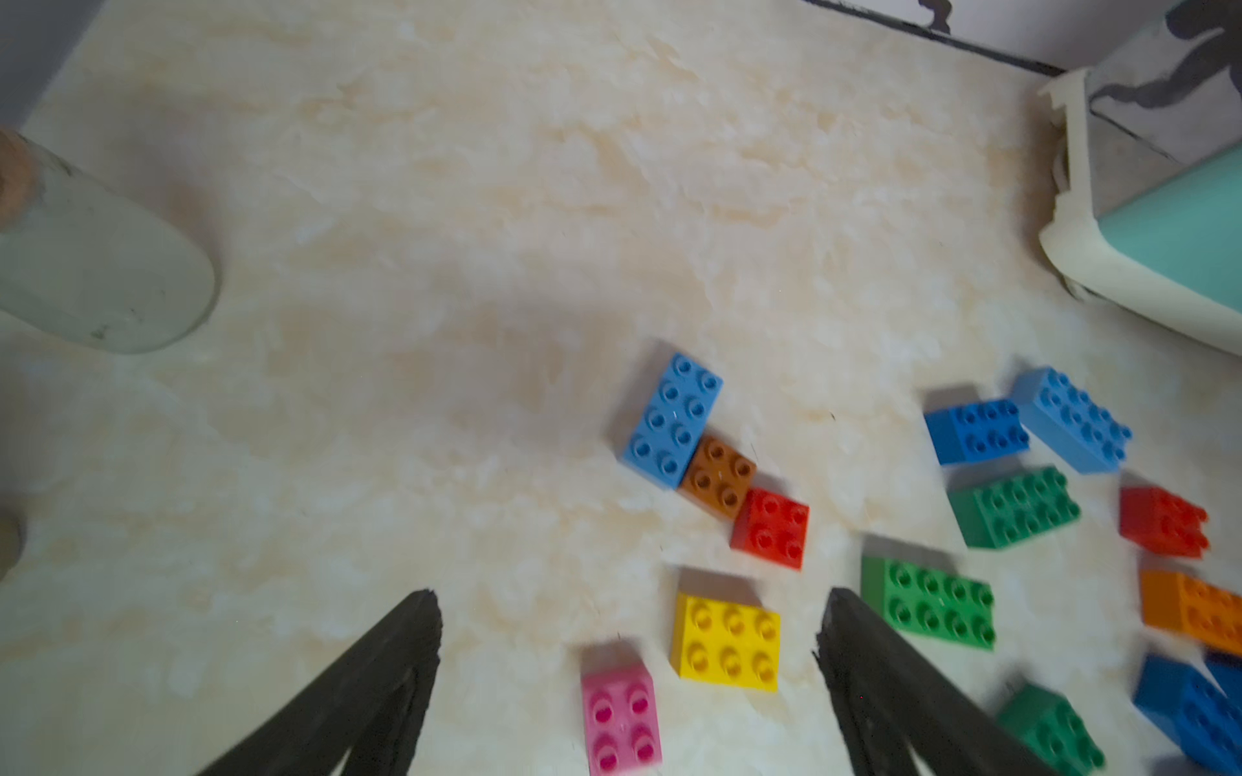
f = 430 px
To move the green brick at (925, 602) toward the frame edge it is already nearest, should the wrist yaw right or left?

left

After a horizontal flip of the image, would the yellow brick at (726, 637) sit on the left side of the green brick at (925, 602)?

no

